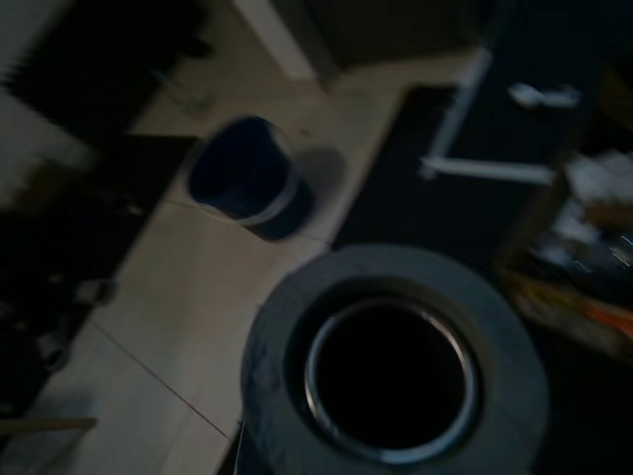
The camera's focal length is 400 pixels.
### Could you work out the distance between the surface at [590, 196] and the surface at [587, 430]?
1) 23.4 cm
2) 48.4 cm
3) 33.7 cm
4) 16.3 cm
3

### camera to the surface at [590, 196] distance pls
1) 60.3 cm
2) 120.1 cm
1

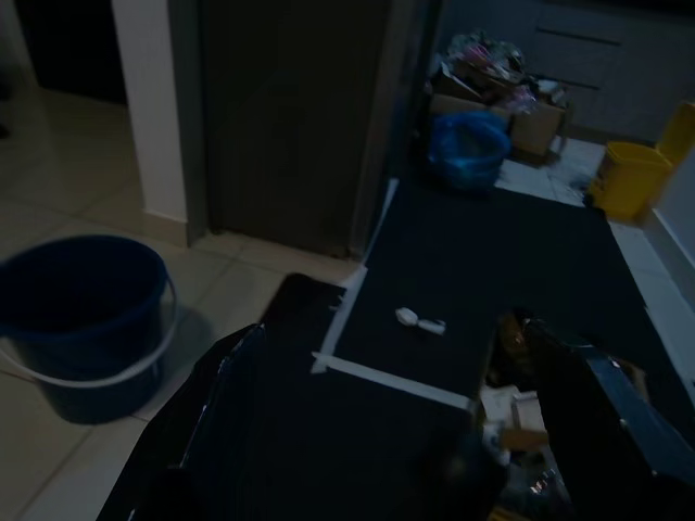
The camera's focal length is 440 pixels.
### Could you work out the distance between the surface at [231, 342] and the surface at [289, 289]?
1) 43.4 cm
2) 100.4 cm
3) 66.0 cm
2

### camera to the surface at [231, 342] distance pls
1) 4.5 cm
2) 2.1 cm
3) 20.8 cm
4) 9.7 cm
4

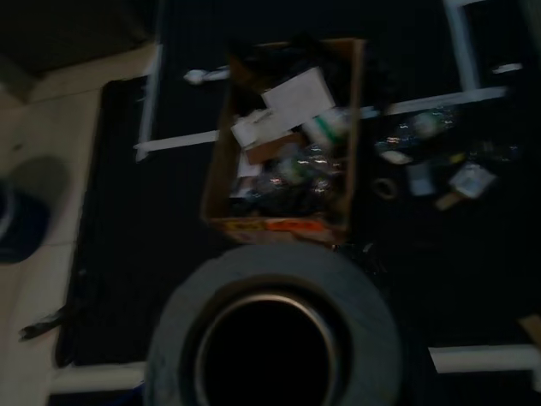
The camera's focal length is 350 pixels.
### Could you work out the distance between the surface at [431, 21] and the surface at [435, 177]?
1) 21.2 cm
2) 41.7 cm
2

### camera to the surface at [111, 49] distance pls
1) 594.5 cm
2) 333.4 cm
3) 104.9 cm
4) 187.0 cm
3

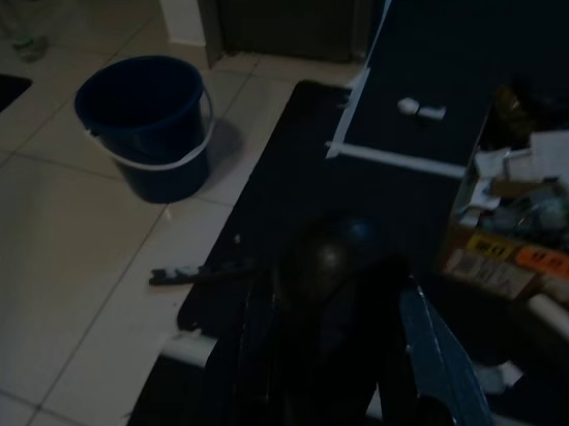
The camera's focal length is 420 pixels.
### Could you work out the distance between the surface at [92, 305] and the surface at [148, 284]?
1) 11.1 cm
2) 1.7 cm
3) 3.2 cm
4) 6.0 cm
1

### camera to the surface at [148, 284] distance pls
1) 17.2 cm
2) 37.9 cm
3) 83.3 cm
3

